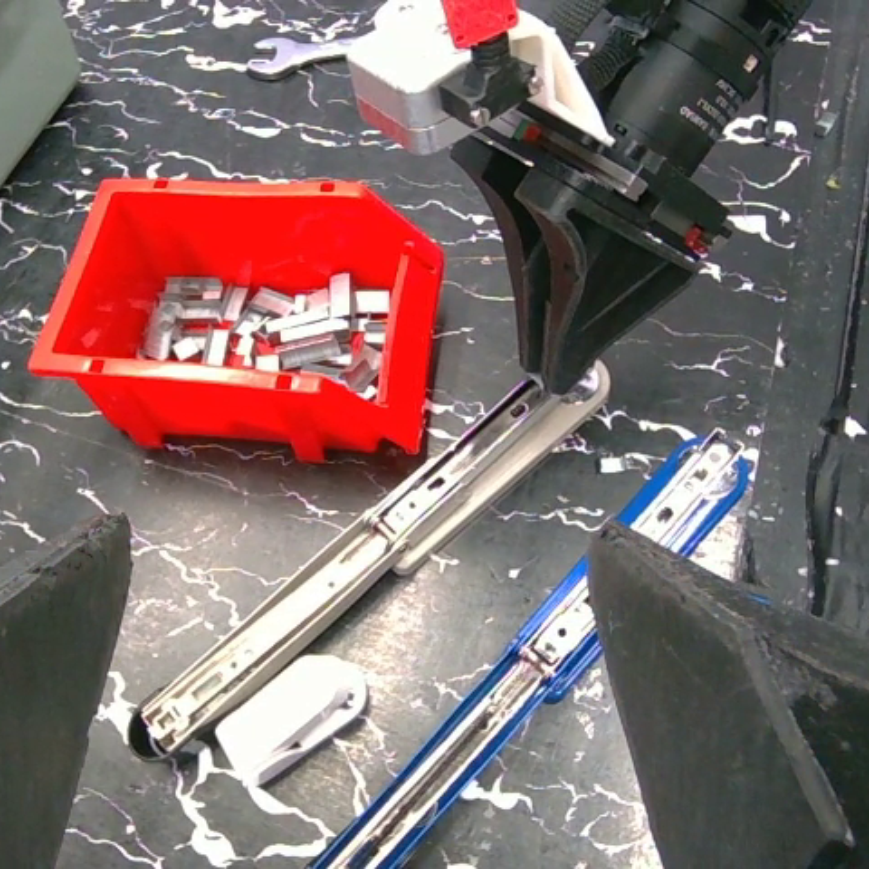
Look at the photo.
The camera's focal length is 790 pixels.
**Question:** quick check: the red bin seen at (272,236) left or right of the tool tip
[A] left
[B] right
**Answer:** A

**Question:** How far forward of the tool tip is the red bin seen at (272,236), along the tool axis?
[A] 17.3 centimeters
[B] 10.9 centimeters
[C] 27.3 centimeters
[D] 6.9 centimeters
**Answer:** C

